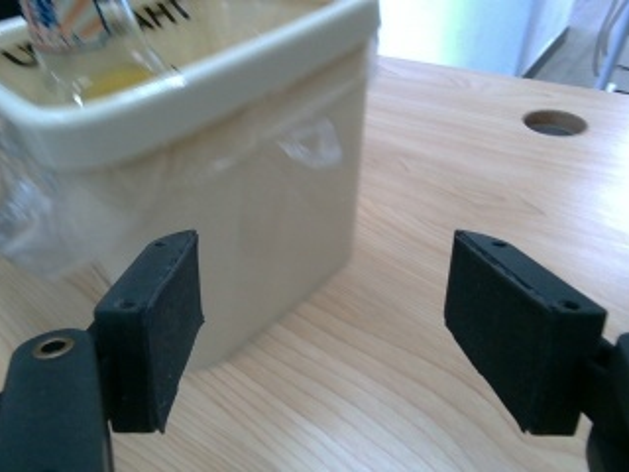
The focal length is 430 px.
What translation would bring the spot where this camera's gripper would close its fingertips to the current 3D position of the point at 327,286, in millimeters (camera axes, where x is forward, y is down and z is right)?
(146, 24, 6)

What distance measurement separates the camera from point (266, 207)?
7.38 inches

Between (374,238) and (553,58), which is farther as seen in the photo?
(553,58)

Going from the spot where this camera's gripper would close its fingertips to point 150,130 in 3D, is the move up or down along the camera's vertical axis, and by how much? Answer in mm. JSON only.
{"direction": "up", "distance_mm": 39}

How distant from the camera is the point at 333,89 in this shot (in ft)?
0.593

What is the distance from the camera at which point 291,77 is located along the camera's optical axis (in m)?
0.158

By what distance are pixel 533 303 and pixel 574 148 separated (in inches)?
13.30

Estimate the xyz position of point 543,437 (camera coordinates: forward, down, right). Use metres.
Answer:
(0.188, 0.086, 0.097)

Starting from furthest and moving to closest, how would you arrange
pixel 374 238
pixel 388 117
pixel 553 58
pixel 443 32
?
pixel 553 58 → pixel 443 32 → pixel 388 117 → pixel 374 238

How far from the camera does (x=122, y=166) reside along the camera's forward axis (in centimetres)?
13.1

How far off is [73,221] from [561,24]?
2377mm

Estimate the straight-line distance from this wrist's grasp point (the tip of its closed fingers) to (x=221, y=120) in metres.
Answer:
0.067

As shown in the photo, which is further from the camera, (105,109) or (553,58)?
(553,58)

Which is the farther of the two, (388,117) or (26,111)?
(388,117)

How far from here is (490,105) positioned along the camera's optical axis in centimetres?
42.0

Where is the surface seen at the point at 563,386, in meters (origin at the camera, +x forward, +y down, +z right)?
(0.074, 0.025, 0.041)

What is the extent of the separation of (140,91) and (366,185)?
0.228m

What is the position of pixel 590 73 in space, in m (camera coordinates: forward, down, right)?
(1.863, -0.682, 1.156)

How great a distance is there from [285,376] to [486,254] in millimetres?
151

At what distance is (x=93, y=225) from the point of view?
0.145 meters

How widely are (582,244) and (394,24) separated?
179.3 cm

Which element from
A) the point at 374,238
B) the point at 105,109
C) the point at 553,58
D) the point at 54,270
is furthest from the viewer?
the point at 553,58

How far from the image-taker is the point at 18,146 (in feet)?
0.472

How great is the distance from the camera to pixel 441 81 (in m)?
0.469

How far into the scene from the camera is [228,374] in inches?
8.56

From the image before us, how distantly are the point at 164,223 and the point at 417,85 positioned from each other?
0.384 metres

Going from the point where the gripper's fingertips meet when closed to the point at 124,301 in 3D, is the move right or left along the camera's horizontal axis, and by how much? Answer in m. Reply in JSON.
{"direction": "left", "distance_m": 0.032}
